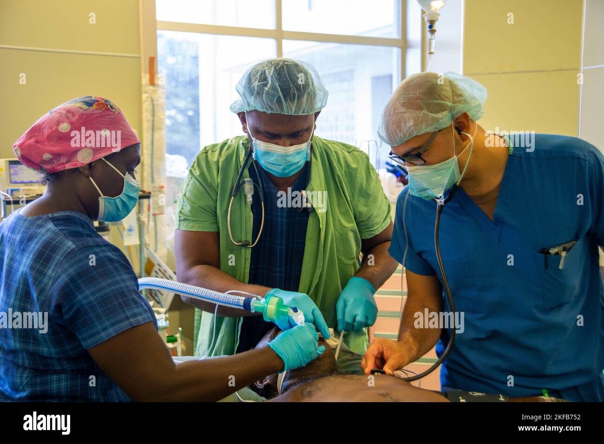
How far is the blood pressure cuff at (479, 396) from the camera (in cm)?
131.9
